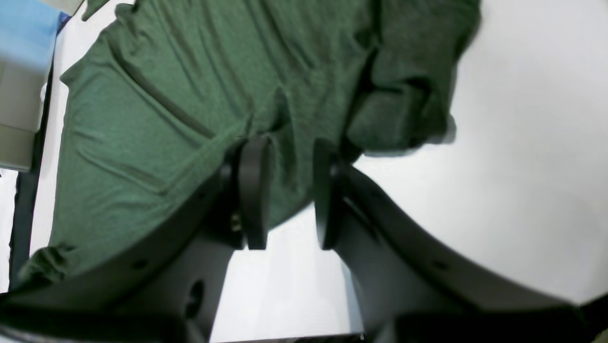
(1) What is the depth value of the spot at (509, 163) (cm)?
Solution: Roughly 13.9 centimeters.
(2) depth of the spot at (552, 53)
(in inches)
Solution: Roughly 5.4 inches.
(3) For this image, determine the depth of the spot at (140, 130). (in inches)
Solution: Roughly 13.5 inches.
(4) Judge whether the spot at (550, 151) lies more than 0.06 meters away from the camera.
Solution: Yes.
